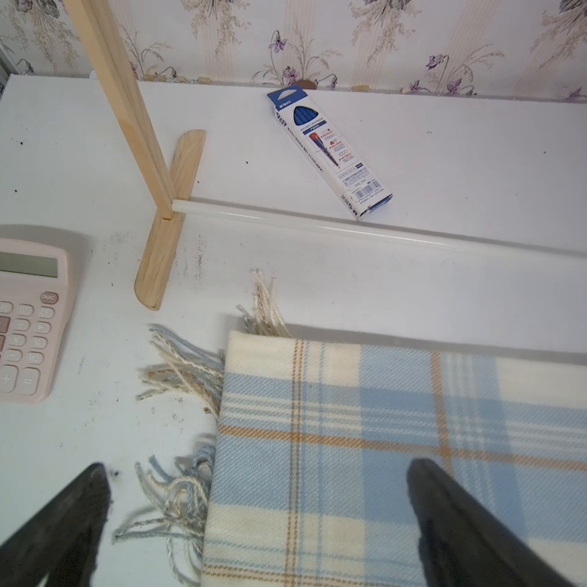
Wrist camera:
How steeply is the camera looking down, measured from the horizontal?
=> 69°
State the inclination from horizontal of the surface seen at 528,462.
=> 0°
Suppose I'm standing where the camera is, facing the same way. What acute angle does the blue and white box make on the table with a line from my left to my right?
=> 56°
